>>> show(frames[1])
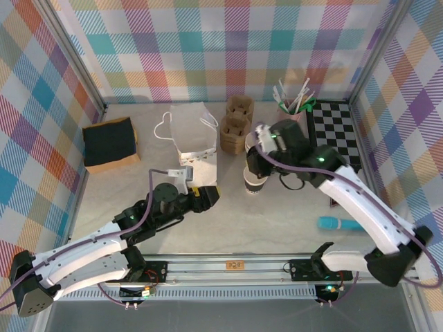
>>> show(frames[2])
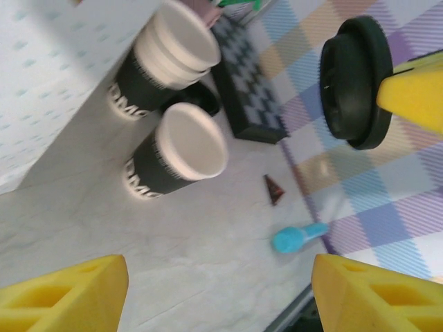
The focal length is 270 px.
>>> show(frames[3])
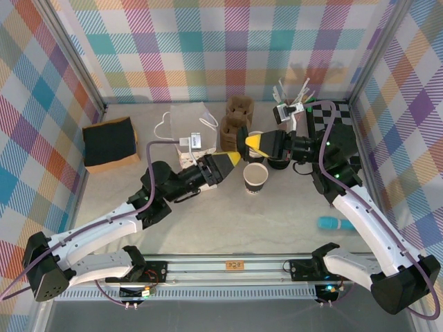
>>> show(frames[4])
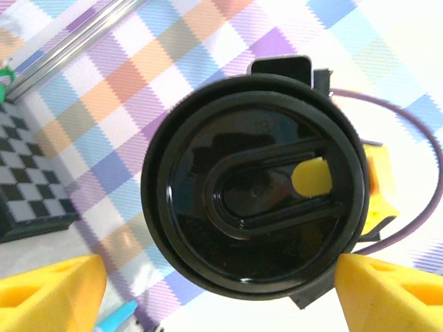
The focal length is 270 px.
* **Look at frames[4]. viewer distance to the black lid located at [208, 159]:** 0.096 meters
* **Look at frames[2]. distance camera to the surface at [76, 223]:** 0.272 meters
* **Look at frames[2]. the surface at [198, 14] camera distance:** 0.482 meters
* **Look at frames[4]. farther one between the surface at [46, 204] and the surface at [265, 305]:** the surface at [265, 305]
